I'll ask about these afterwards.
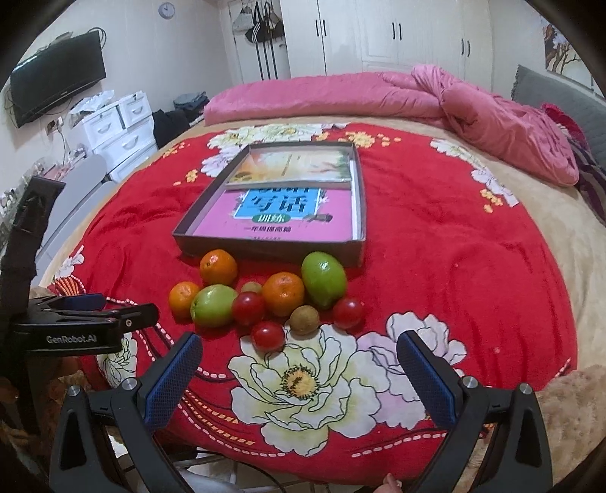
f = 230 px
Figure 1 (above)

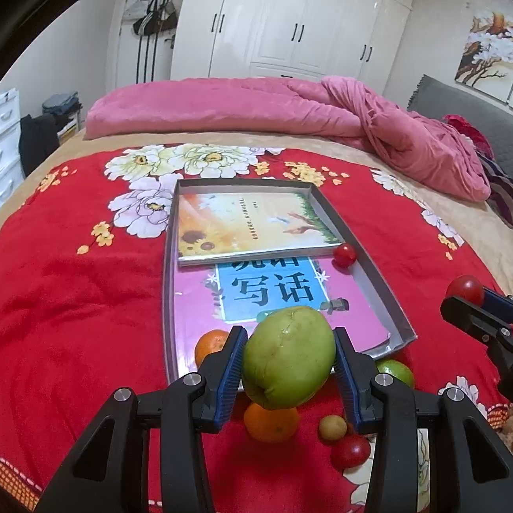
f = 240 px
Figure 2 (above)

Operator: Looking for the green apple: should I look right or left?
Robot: right
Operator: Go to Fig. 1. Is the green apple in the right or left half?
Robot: left
